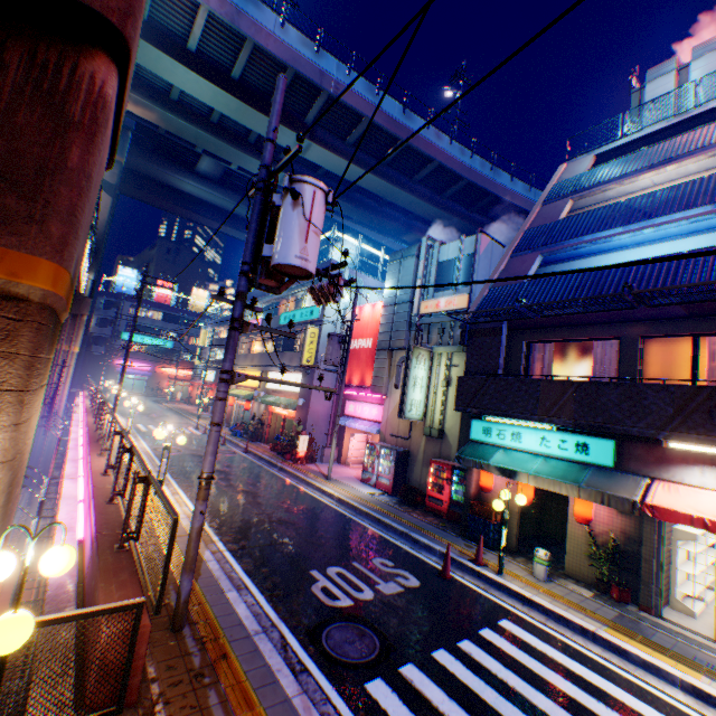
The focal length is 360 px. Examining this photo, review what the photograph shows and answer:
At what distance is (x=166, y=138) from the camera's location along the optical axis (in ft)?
112

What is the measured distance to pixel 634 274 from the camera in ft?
31.1

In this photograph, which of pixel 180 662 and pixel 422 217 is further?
pixel 422 217

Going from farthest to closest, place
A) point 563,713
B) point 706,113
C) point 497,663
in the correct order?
point 706,113 → point 497,663 → point 563,713

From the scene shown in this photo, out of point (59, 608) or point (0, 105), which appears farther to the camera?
point (59, 608)

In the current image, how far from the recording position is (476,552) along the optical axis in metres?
10.2

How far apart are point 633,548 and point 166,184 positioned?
155 ft

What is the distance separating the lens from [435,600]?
824 centimetres

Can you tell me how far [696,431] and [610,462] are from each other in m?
2.30

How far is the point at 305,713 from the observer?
4.59 metres

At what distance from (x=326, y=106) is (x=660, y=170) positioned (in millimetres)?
22221

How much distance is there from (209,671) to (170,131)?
1380 inches

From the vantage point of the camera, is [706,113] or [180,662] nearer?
[180,662]

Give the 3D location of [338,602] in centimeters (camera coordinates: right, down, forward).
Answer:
(-41, 517, 757)

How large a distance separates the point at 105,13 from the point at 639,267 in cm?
1183

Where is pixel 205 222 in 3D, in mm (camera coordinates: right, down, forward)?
(-20048, -17845, 47000)

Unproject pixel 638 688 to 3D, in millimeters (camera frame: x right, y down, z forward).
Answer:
(4917, 5800, 6281)

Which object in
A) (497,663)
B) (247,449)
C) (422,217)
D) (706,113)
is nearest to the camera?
(497,663)

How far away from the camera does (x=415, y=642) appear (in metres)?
6.63

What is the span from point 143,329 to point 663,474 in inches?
2695

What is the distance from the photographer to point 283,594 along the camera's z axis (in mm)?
7562

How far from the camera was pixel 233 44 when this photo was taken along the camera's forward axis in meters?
22.4

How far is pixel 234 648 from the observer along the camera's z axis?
18.1 feet
